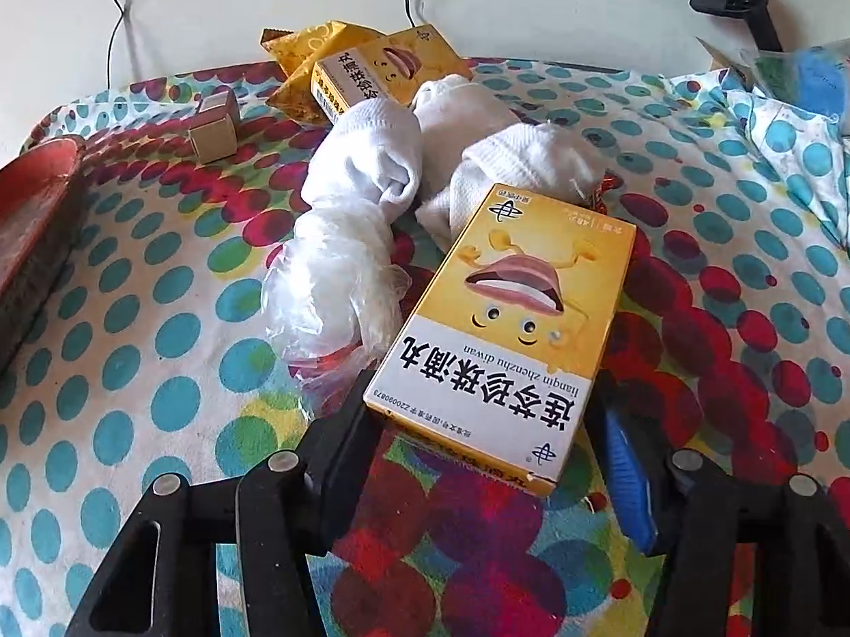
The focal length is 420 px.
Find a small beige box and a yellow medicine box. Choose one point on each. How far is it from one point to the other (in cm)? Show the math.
Small beige box: at (215, 129), depth ≈ 22.6 cm
Yellow medicine box: at (507, 327), depth ≈ 10.7 cm
Offset across the image ≈ 21.3 cm
Depth offset = 22.6 - 10.7 = 11.9 cm
Straight-line distance = sqrt(offset across the image^2 + depth offset^2) = sqrt(21.3^2 + 11.9^2) = 24.4 cm
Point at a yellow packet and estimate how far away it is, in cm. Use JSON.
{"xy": [306, 71], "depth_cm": 22.3}
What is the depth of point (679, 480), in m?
0.067
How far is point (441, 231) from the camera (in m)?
0.174
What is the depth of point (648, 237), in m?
0.199
